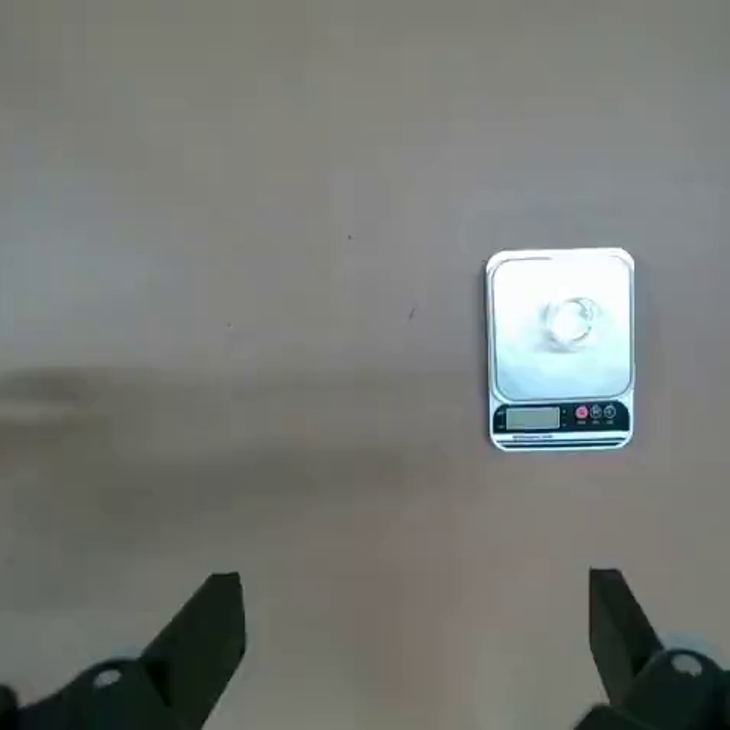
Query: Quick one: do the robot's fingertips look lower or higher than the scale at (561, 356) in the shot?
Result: In the shot, the robot's fingertips appear lower than the scale at (561, 356).
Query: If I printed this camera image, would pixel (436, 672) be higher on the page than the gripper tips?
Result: No.
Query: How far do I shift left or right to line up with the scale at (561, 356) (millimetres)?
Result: 114 millimetres to the right, more or less.
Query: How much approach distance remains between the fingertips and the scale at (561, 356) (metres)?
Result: It's 0.431 metres.
